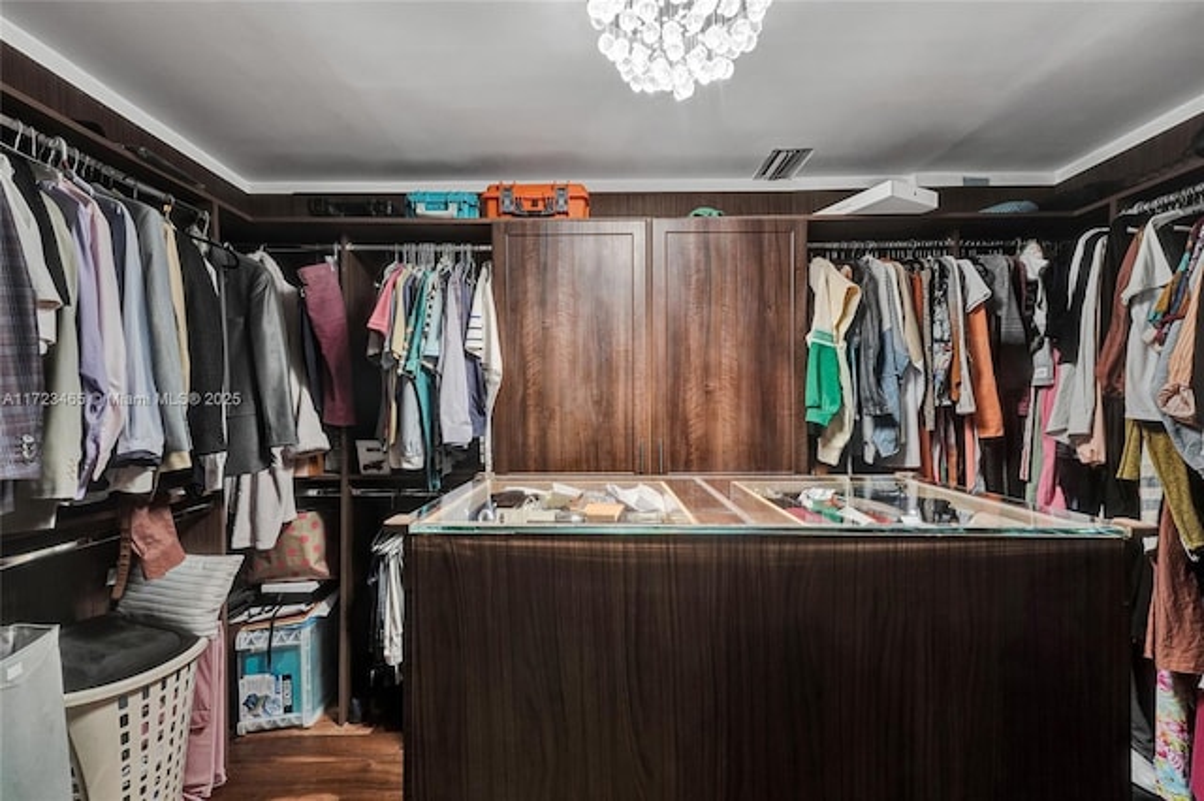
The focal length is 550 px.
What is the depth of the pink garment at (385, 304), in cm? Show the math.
Opposite edges: (396, 263), (380, 334)
Physical span ≈ 28.9 cm
Span in the image = √((396 − 380)² + (334 − 263)²) = 73 px
Depth = focal length × physical span ÷ span in the image = 550 × 28.9 ÷ 73 = 217.7 cm
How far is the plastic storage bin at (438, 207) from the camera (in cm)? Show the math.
Opposite edges: (406, 205), (481, 205)
Physical span ≈ 32.0 cm
Span in the image = 481 − 406 = 75 px
Depth = focal length × physical span ÷ span in the image = 550 × 32.0 ÷ 75 = 234.7 cm
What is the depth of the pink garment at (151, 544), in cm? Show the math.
Opposite edges: (138, 500), (163, 576)
Physical span ≈ 25.0 cm
Span in the image = √((163 − 138)² + (576 − 500)²) = 80 px
Depth = focal length × physical span ÷ span in the image = 550 × 25.0 ÷ 80 = 171.9 cm
